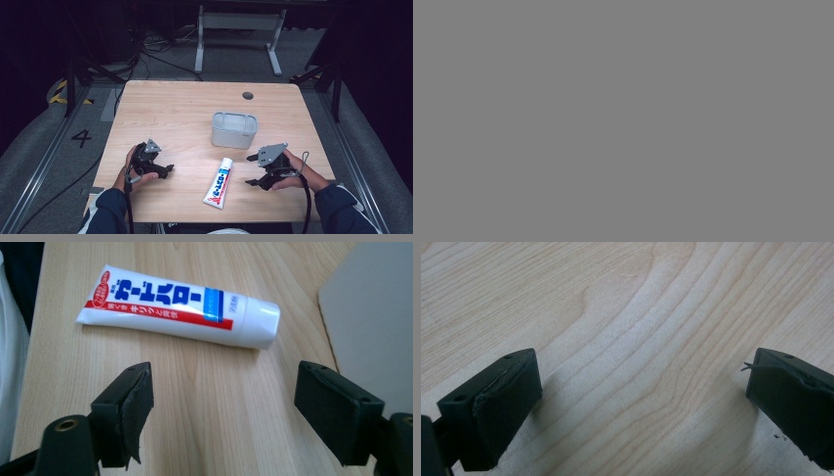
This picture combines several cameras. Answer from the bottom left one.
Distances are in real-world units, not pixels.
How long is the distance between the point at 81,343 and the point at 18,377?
0.055 metres

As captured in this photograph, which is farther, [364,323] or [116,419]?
[364,323]

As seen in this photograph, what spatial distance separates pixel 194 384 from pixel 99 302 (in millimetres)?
97

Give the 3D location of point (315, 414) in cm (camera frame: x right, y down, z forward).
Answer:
(4.4, 2.2, 8.5)

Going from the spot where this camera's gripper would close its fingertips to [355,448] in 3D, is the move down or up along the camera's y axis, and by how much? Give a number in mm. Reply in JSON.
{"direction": "down", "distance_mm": 22}

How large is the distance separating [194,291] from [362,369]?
5.42 inches

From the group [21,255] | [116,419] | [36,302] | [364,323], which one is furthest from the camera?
[21,255]

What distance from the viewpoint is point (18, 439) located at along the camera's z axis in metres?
0.136

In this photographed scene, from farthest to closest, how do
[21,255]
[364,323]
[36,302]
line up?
[21,255] → [36,302] → [364,323]

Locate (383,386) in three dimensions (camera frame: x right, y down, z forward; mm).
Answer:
(118, 19, 140)

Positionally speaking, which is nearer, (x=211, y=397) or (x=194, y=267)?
(x=211, y=397)

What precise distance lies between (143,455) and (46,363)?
10.0cm

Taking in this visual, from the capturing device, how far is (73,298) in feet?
0.593

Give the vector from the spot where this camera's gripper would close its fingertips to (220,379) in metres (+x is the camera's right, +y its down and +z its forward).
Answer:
(0.003, 0.010, 0.056)

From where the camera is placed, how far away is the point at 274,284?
0.214 meters

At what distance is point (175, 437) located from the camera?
148 mm

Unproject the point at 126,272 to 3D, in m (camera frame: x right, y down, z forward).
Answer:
(-0.066, -0.071, 0.174)

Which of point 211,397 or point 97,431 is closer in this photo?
point 97,431

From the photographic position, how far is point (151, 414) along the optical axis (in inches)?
5.99

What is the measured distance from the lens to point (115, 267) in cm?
18.0

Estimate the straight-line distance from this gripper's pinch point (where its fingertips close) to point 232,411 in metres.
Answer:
0.059

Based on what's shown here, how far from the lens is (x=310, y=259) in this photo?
0.235 metres

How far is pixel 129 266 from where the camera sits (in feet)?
0.658

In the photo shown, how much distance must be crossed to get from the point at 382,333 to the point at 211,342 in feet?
0.382

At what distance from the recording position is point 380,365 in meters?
0.141

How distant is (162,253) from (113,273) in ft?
0.201

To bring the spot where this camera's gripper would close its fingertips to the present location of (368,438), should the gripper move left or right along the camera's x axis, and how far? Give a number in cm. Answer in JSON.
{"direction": "right", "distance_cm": 4.2}
